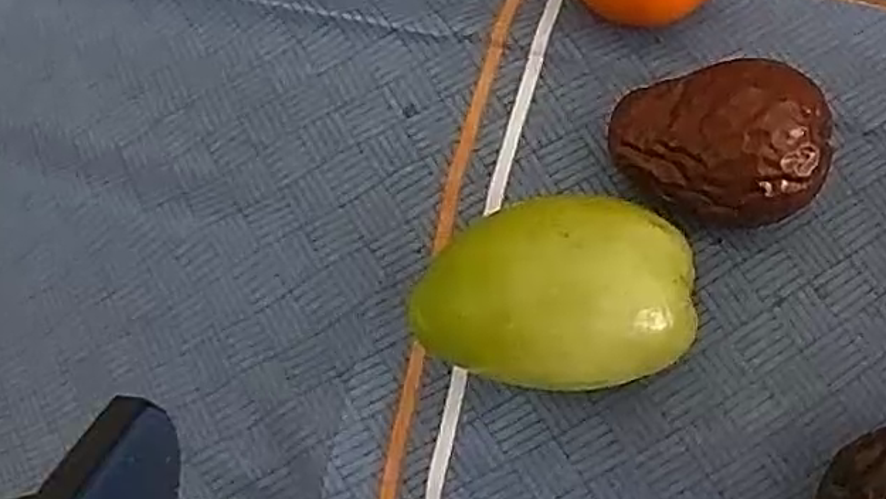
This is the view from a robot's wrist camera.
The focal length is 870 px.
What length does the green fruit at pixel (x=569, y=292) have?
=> 51 millimetres
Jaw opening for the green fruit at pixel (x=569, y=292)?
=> 35 millimetres
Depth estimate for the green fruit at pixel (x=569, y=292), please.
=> 150 millimetres
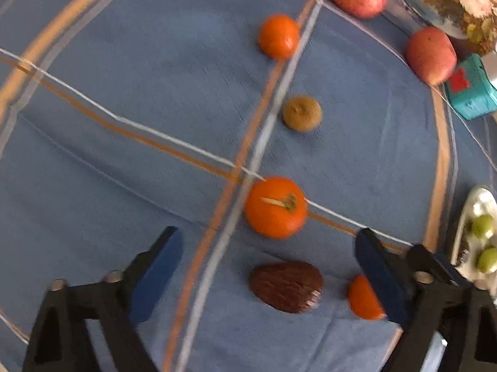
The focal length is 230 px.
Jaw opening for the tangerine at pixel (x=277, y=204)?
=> 35 millimetres
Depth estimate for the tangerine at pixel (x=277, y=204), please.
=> 121 millimetres
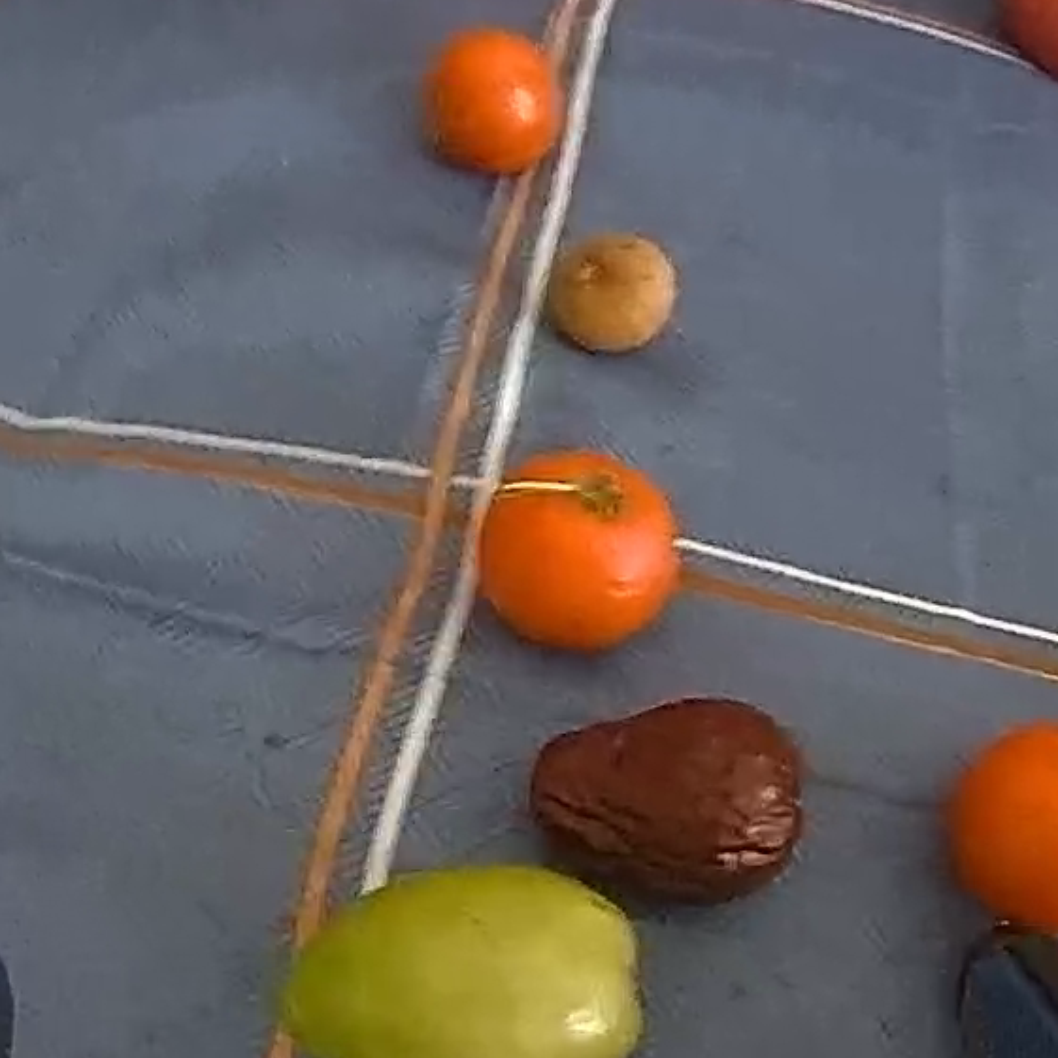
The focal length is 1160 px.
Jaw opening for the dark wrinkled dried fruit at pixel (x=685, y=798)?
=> 44 millimetres
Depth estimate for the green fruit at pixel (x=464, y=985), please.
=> 157 millimetres
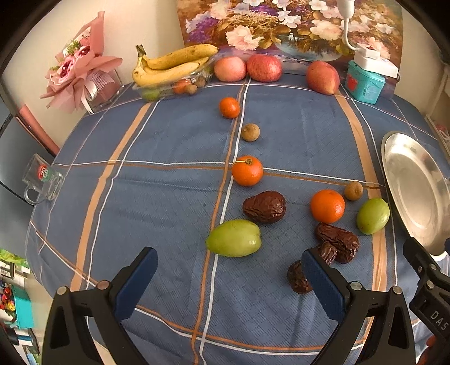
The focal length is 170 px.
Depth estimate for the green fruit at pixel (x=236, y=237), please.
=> 154 millimetres
